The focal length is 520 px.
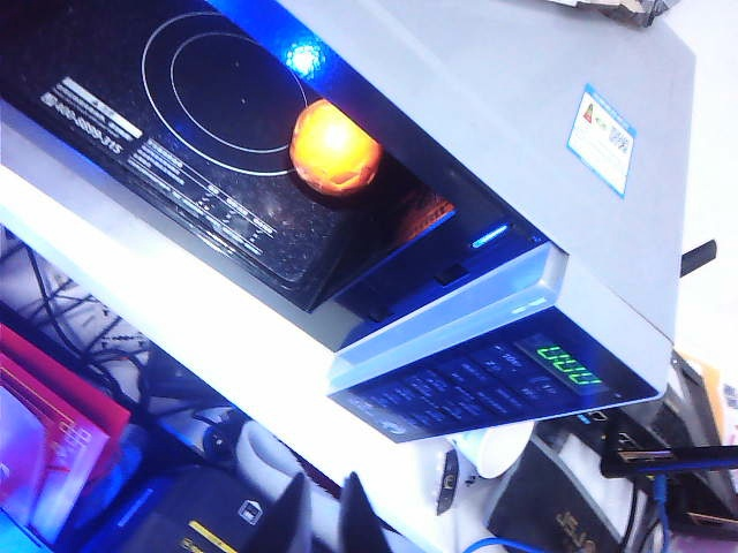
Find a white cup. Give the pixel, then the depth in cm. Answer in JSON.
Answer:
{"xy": [497, 451], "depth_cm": 44.5}

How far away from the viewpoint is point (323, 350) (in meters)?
0.44

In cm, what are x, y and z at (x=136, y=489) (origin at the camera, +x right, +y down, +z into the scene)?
(-31.6, 28.3, 69.6)

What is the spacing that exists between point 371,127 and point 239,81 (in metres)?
0.26

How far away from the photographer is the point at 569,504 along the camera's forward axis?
0.48 m

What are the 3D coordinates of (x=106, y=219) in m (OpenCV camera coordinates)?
(-0.204, -0.042, 0.400)

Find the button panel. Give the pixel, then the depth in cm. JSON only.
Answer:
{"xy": [484, 387], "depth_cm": 31.2}

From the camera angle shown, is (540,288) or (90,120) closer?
(540,288)

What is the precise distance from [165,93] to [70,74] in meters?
0.06

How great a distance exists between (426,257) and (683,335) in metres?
0.60

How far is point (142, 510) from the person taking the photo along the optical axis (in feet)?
1.95

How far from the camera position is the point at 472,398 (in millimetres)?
328

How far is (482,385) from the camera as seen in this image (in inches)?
12.26

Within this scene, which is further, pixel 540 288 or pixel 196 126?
pixel 196 126

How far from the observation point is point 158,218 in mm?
393

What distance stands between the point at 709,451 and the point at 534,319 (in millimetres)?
294

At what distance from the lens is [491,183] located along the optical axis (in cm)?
23.7

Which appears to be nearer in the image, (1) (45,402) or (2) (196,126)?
(2) (196,126)

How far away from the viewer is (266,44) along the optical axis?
229mm
